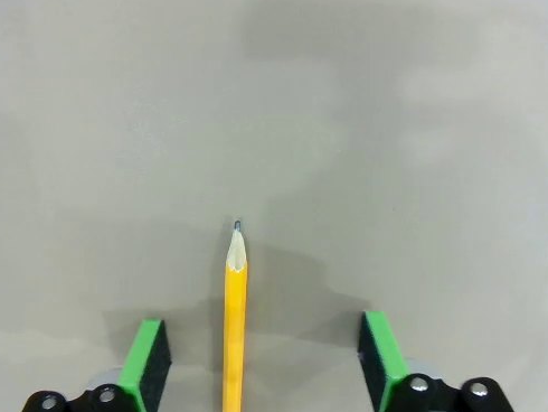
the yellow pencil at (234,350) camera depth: 148 millimeters
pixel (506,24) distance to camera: 122 millimeters
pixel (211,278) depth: 144 millimeters
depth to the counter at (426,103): 130 millimeters
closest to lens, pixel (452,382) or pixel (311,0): pixel (311,0)
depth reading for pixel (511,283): 155 millimeters
